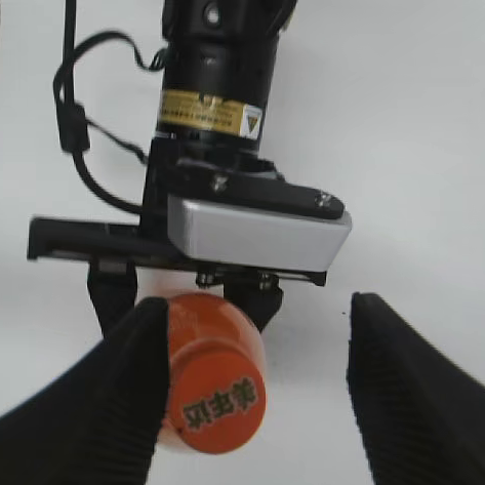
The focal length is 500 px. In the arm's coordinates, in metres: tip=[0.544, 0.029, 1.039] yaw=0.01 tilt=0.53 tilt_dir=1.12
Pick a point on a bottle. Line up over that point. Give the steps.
Bottle: at (216, 402)
Where the gripper would land: (206, 300)
Offset right in the picture ≈ -0.006 m
Offset up in the picture ≈ -0.023 m
Picture right, in the arm's axes = (cos(yaw), sin(yaw)) = (cos(0.01), sin(0.01)) = (1.000, 0.010)
Picture up, in the arm's axes = (-sin(yaw), cos(yaw)) = (-0.010, 1.000)
Move = offset right × picture right + offset up × picture up = -0.006 × (1.000, 0.010) + (-0.023) × (-0.010, 1.000) = (-0.006, -0.023) m
Goal = tip + move = (0.544, 0.029) + (-0.006, -0.023) = (0.538, 0.006) m
Length of the move = √((-0.006)² + (-0.023)²) = 0.024 m
Lined up already (within 0.02 m)? 0.024 ≥ 0.02, so no
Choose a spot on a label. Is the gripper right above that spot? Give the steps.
Label: at (185, 108)
Where the gripper would land: (206, 300)
Offset right in the picture ≈ -0.004 m
Offset up in the picture ≈ 0.087 m
Picture right, in the arm's axes = (cos(yaw), sin(yaw)) = (cos(0.01), sin(0.01)) = (1.000, 0.010)
Picture up, in the arm's axes = (-sin(yaw), cos(yaw)) = (-0.010, 1.000)
Move = offset right × picture right + offset up × picture up = -0.004 × (1.000, 0.010) + 0.087 × (-0.010, 1.000) = (-0.005, 0.087) m
Goal = tip + move = (0.544, 0.029) + (-0.005, 0.087) = (0.539, 0.116) m
Length of the move = √((-0.005)² + 0.087²) = 0.087 m
Lined up (within 0.02 m)? 0.087 ≥ 0.02, so no
